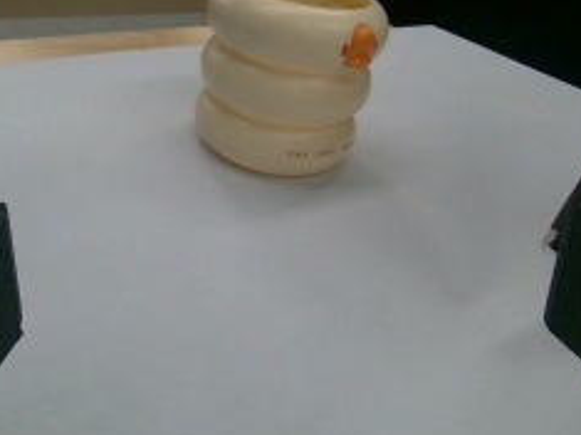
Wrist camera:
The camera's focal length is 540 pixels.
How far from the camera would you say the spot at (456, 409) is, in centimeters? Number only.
21.7
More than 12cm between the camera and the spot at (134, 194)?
yes
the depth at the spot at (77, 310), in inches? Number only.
8.3
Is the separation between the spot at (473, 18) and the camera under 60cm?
no
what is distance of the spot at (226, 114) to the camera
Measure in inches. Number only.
12.2
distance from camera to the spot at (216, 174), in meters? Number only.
0.313
